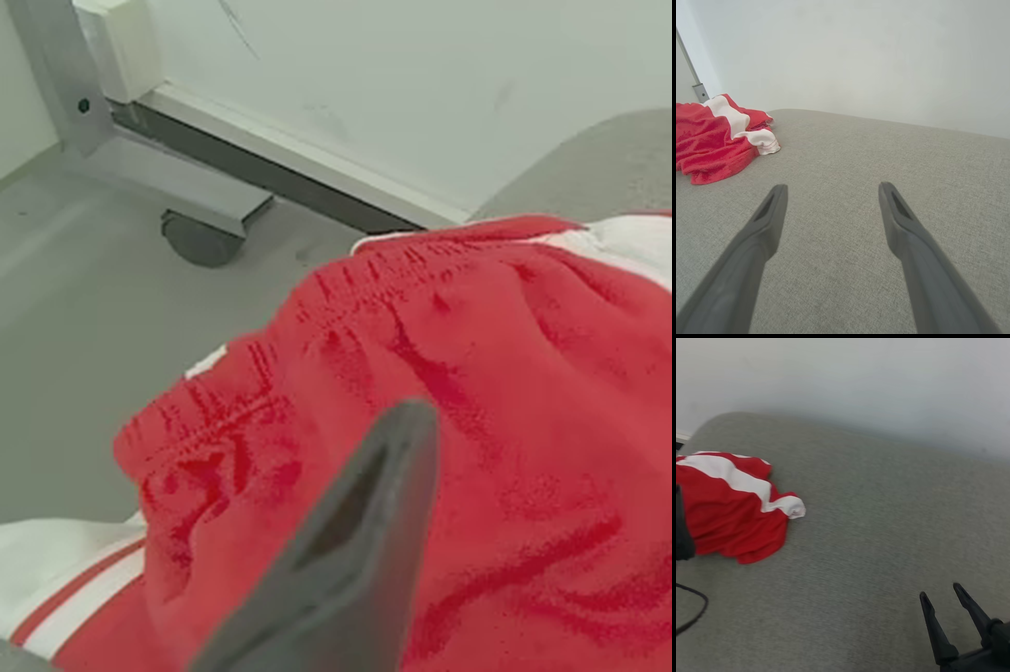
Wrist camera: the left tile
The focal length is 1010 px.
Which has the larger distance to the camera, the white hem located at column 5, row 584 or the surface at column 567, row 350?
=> The white hem located at column 5, row 584, I'd say.
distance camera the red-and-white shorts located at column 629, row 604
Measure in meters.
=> Close to 0.195 m.
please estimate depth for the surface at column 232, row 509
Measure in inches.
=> Estimated at 9.2 in.
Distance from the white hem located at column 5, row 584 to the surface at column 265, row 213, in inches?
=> It's about 28.9 in.
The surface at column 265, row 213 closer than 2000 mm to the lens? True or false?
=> true
